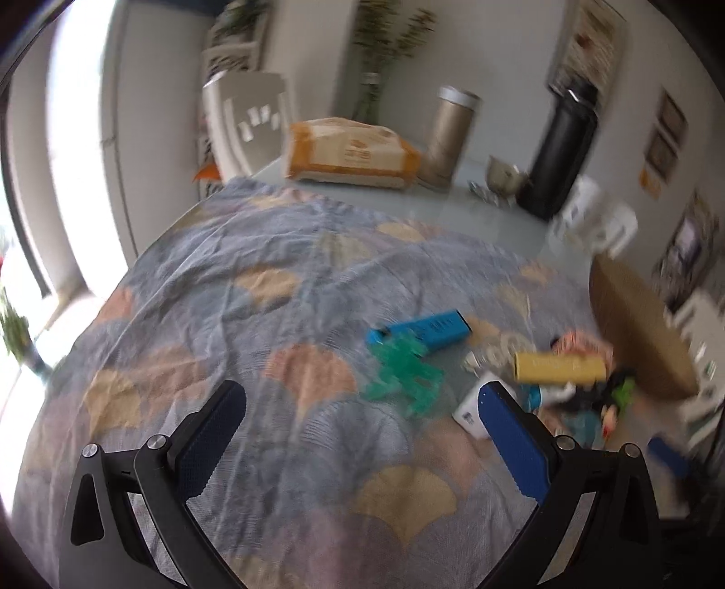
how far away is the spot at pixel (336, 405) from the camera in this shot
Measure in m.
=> about 0.147 m
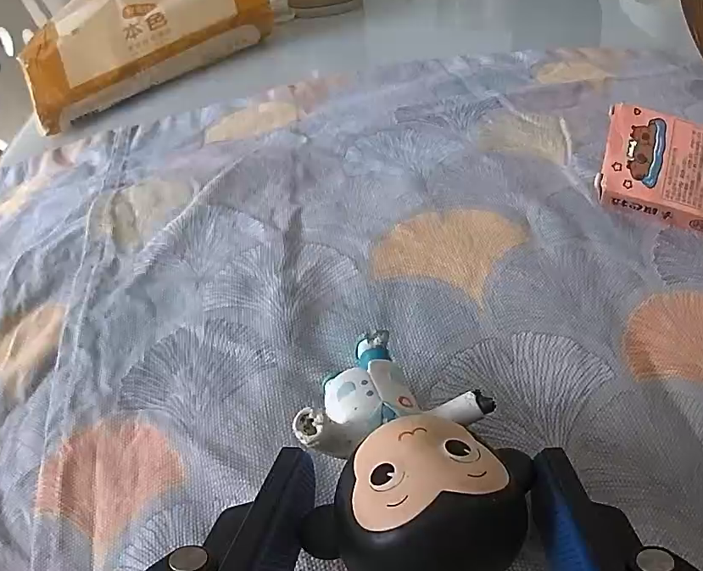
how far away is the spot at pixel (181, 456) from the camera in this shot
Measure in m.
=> about 0.138 m
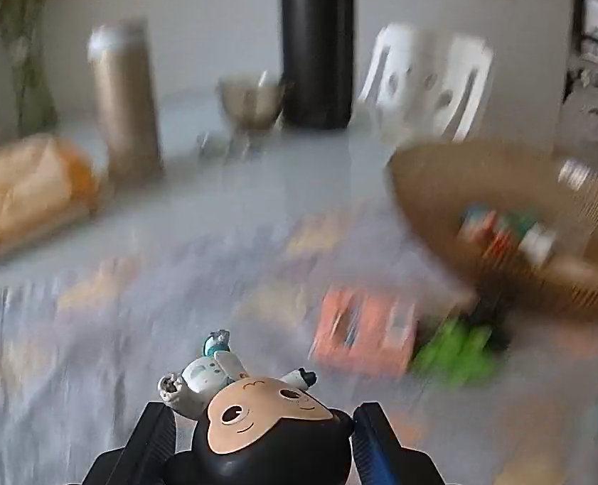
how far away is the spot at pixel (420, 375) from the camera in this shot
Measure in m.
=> about 0.250 m
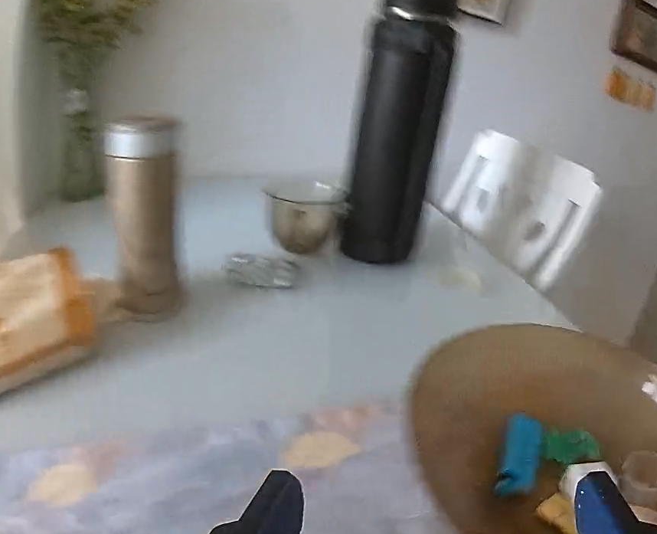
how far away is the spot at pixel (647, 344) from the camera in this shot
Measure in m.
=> about 2.091 m
